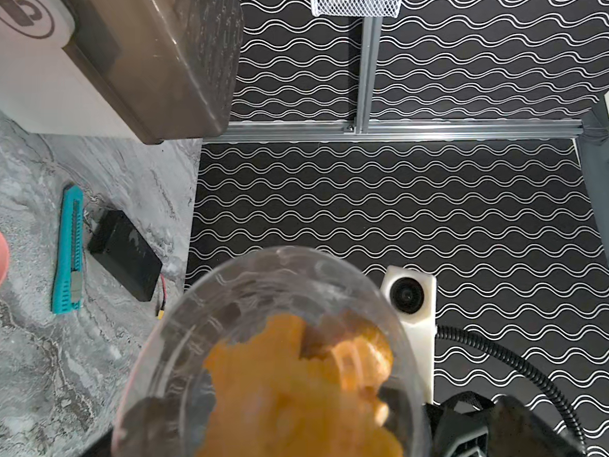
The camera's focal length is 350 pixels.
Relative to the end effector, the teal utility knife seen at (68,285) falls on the left.
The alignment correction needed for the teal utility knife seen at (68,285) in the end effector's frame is 31 cm left and 16 cm down.
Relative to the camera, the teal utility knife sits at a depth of 41 cm.
